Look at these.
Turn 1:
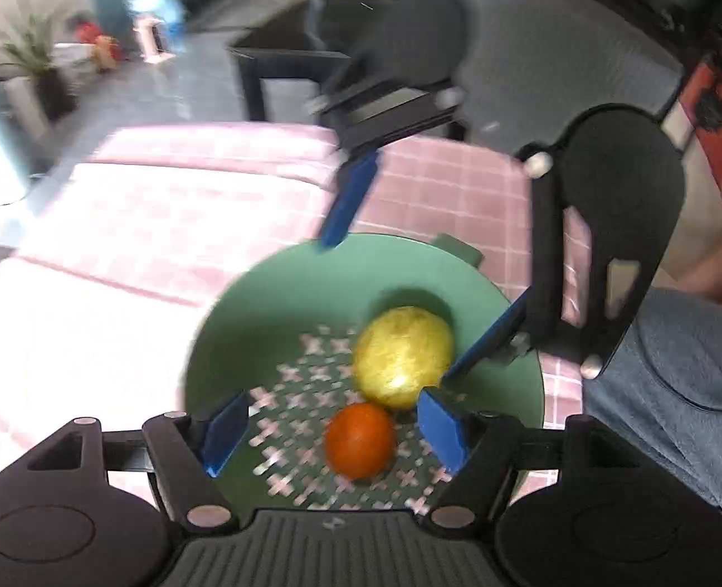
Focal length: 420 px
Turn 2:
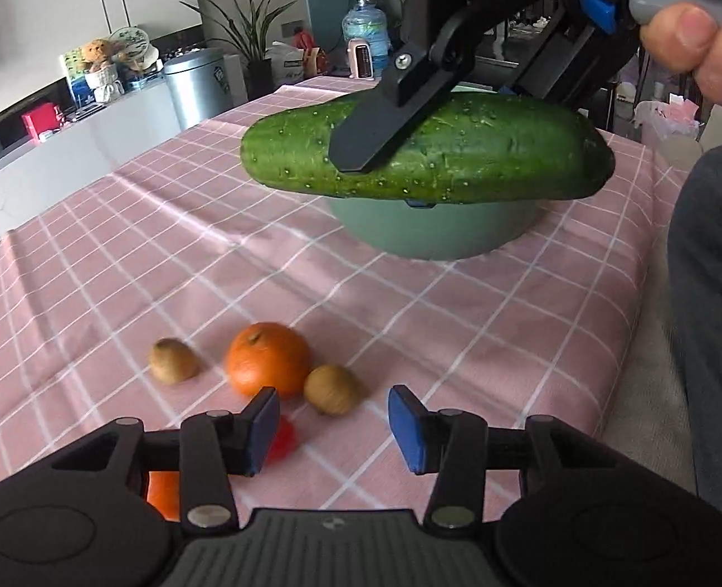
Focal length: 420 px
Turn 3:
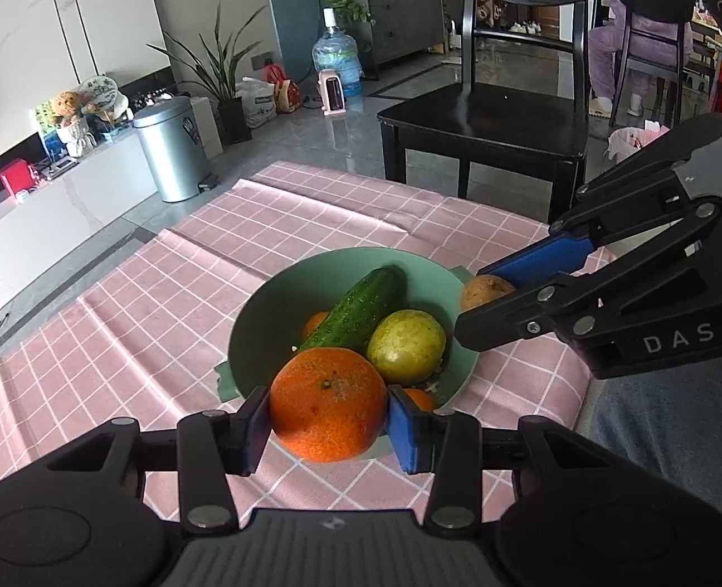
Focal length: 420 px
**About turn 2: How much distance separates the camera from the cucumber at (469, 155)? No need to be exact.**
Approximately 0.11 metres

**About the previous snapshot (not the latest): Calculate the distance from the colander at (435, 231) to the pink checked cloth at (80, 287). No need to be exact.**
Approximately 0.29 metres

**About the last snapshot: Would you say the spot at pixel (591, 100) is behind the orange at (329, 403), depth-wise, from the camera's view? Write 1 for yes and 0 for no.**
1

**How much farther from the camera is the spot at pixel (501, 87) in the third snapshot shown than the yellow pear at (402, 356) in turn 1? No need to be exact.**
0.72 metres

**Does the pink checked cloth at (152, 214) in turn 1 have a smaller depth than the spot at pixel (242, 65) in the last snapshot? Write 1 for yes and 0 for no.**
1

